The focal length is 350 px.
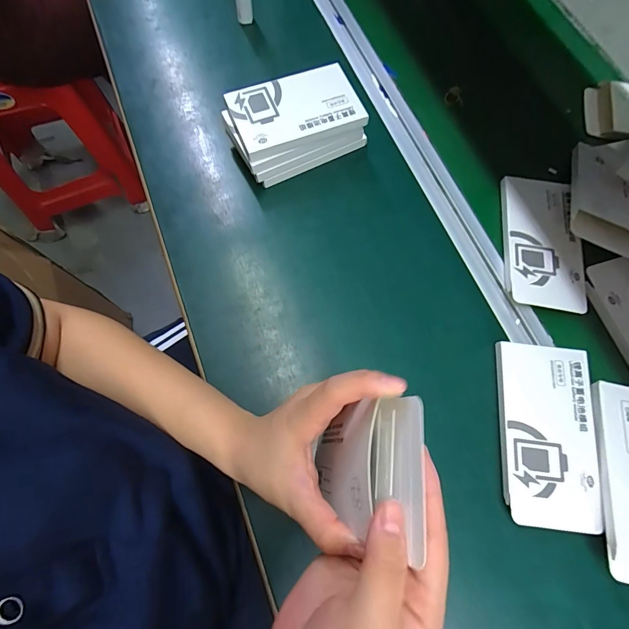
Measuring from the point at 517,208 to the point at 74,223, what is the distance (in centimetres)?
123.9

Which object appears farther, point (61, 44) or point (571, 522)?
point (61, 44)

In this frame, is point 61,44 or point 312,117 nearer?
point 312,117

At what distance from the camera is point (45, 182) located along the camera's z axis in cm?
116.2

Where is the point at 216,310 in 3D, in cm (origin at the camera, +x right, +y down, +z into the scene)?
(-10.1, -0.4, 35.7)

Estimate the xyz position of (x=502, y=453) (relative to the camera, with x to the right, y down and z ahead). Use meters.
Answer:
(0.168, 0.124, 0.323)

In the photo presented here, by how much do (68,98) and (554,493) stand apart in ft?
3.68

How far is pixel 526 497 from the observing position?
12.19 inches

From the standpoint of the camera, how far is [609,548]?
0.29 m

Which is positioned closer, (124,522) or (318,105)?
(124,522)

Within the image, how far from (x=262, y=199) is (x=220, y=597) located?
0.38m

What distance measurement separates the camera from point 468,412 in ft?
1.10

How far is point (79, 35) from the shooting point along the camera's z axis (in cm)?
67.0

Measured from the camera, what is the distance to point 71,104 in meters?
0.81

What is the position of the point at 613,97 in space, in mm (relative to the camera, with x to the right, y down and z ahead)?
(376, -273, 459)

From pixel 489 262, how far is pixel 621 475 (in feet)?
0.73

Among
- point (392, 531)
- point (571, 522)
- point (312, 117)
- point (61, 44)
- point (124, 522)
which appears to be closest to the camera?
point (392, 531)

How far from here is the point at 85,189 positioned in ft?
3.40

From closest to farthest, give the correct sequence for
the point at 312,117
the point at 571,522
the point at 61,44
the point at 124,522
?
the point at 124,522, the point at 571,522, the point at 312,117, the point at 61,44

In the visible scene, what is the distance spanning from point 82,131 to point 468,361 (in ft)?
3.47

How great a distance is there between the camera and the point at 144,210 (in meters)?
1.15

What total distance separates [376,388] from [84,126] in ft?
3.44

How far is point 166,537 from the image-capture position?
0.24 meters
